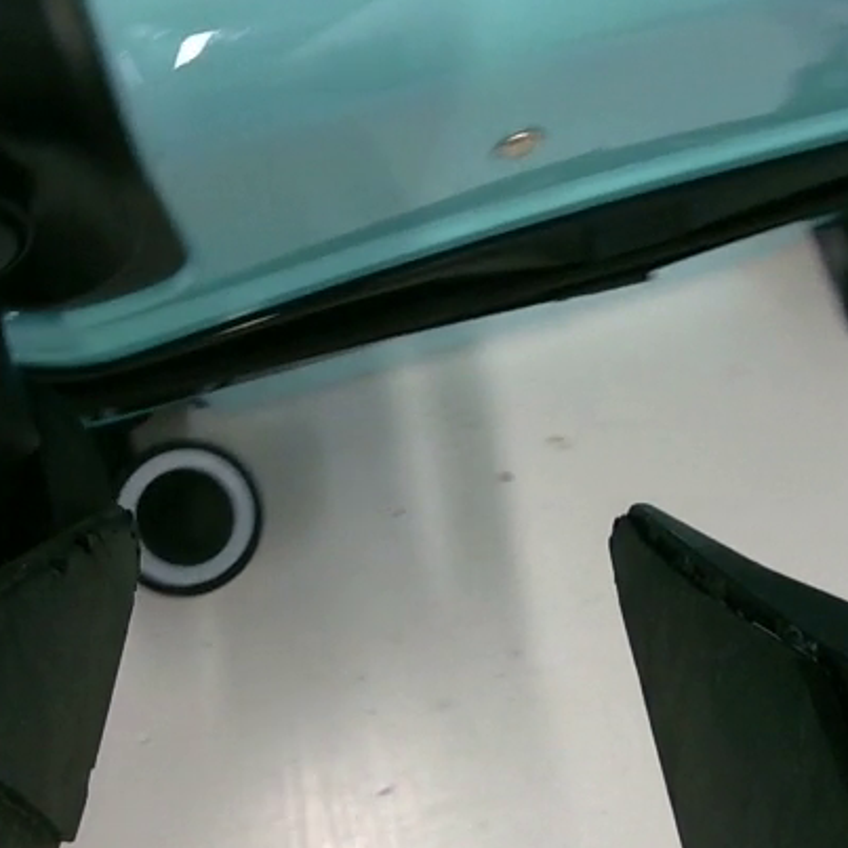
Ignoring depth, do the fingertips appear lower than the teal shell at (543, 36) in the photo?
yes
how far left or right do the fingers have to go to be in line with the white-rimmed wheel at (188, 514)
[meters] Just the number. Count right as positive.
-0.073
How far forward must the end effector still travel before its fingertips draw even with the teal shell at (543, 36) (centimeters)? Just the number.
5.5
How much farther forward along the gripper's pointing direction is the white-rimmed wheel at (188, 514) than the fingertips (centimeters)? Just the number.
10.2
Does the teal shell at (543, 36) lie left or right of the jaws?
right
